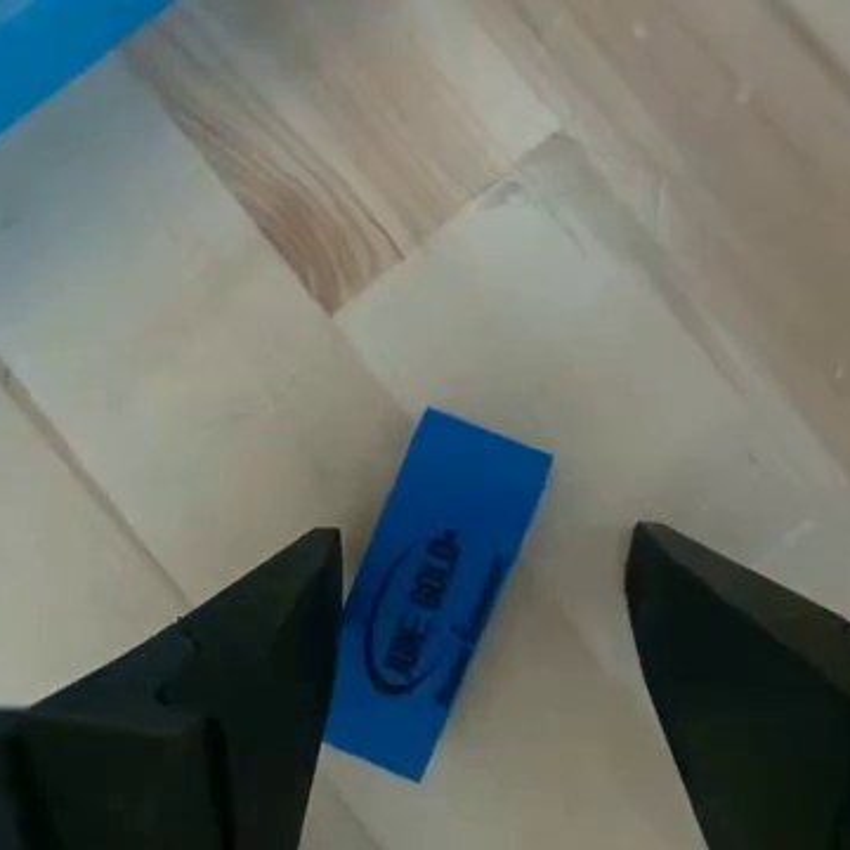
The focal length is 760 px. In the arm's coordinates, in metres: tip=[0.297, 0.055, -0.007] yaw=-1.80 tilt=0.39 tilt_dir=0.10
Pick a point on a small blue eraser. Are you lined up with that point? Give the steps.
Small blue eraser: pixel (440, 589)
Where the gripper would land: (486, 558)
Gap right in the picture ≈ -0.006 m
Gap up in the picture ≈ -0.004 m
Picture right, in the arm's axes = (cos(yaw), sin(yaw)) = (cos(-1.80), sin(-1.80)) = (-0.227, -0.974)
Picture up, in the arm's axes = (-sin(yaw), cos(yaw)) = (0.974, -0.227)
Move = gap right · picture right + gap up · picture up = -0.006 · (-0.227, -0.974) + (-0.004) · (0.974, -0.227) = (-0.003, 0.007) m
New position = tip + move = (0.297, 0.055) + (-0.003, 0.007) = (0.294, 0.062) m
Length of the move = √((-0.003)² + 0.007²) = 0.008 m
Lined up (within 0.02 m)? 0.008 < 0.02, so yes
